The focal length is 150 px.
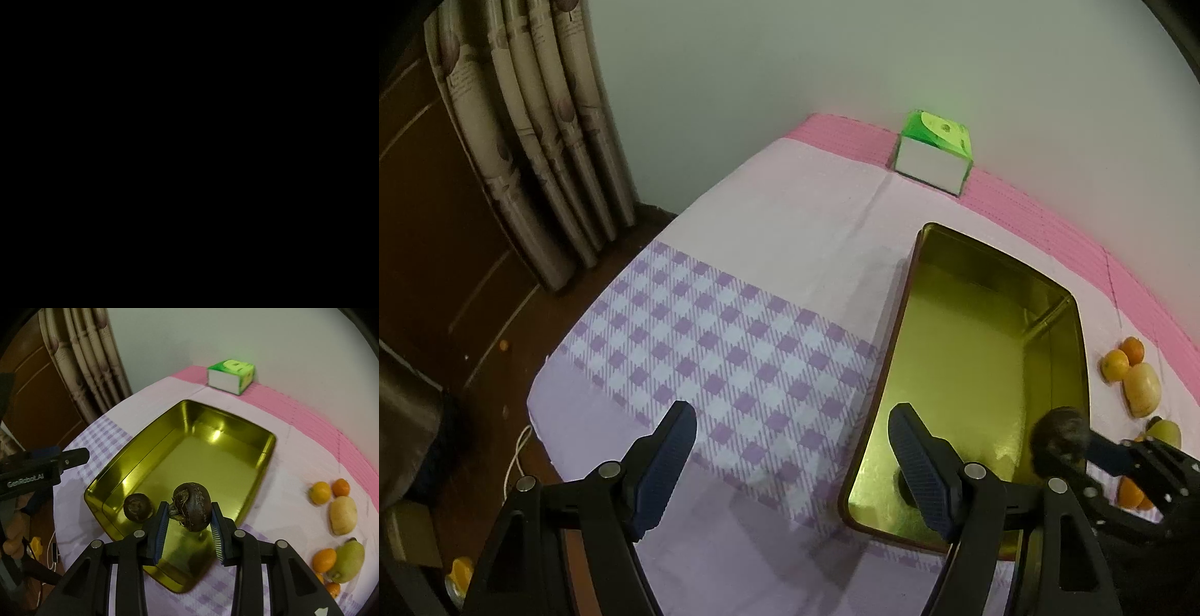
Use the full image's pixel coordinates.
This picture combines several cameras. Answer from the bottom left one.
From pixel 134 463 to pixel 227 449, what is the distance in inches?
5.98

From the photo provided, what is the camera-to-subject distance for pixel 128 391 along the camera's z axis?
3.060 feet

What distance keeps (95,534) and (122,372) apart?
1.062 metres

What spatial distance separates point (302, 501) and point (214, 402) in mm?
270

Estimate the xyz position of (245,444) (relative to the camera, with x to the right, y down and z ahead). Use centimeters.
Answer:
(9.5, -4.1, 23.2)

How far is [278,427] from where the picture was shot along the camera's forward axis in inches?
9.97

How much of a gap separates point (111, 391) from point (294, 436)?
1.093m

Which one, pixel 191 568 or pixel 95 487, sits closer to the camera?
pixel 191 568

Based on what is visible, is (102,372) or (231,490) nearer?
(231,490)

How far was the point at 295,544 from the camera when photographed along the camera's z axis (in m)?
0.139

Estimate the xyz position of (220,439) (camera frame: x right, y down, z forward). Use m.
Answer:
(0.055, -0.051, 0.242)

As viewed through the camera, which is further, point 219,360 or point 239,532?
point 219,360

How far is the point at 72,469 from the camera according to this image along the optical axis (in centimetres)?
24.3

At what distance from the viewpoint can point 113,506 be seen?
19.4cm

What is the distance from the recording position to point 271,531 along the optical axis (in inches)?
6.13

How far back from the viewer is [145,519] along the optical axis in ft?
0.563

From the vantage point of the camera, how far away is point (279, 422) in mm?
262

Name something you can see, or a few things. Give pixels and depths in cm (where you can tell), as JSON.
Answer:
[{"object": "green pear", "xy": [348, 561]}, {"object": "gold tin", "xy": [249, 459], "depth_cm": 21.6}, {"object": "dark brown fruit", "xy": [193, 506], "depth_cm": 9.9}, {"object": "pale yellow fruit", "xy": [343, 514]}]
